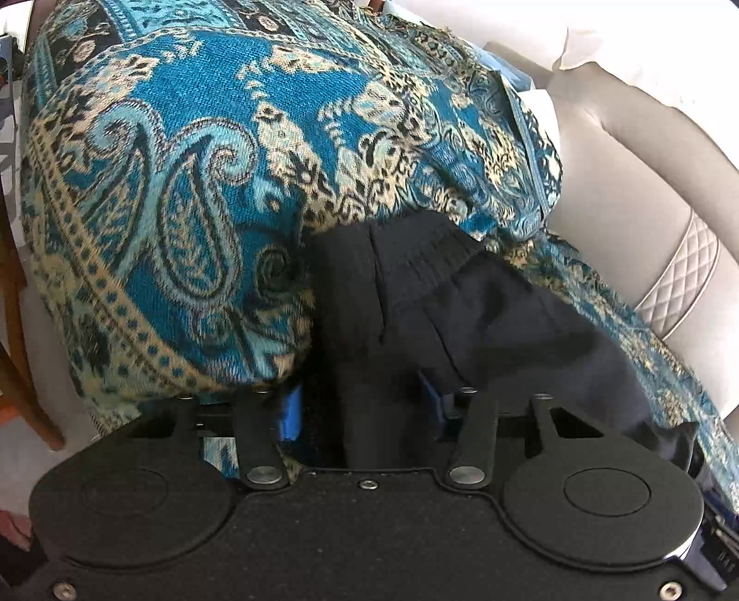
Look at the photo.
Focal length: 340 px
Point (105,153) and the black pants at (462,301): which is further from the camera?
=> the black pants at (462,301)
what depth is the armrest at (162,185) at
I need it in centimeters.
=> 10.3 cm
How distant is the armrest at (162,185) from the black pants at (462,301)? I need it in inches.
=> 6.2 in
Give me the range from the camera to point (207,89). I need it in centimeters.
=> 11.1 cm
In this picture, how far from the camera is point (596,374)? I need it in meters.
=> 0.181 m
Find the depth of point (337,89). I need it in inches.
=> 5.8 in
